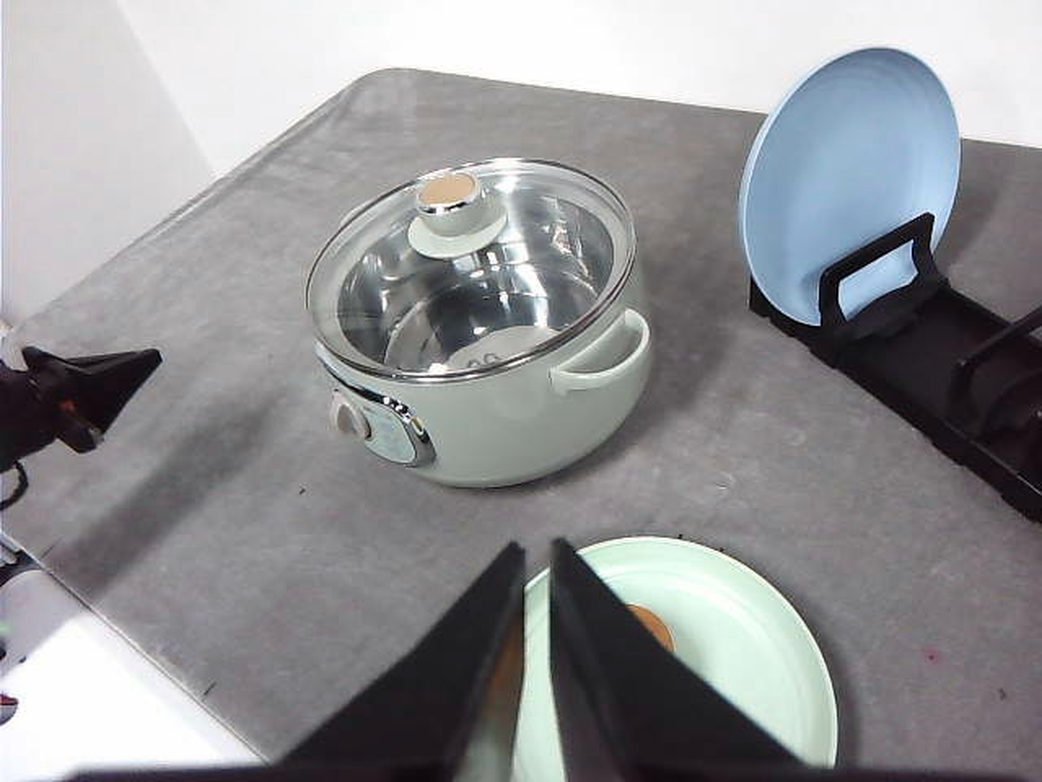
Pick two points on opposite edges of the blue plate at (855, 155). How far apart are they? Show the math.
Real span ~ 19.1 cm
Opposite edges: (745, 245), (952, 106)
Apparent span = sqrt((952 - 745)**2 + (245 - 106)**2) = 249 px
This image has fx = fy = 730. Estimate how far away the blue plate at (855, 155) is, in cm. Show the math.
Distance = focal length * real span / apparent span = 730 * 19.1 / 249 = 56.0 cm
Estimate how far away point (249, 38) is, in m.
1.256
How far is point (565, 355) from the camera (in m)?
0.460
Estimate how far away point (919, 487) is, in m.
0.492
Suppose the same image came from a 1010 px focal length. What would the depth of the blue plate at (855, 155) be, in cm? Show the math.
Distance = focal length * real span / apparent span = 1010 * 19.1 / 249 = 77.5 cm
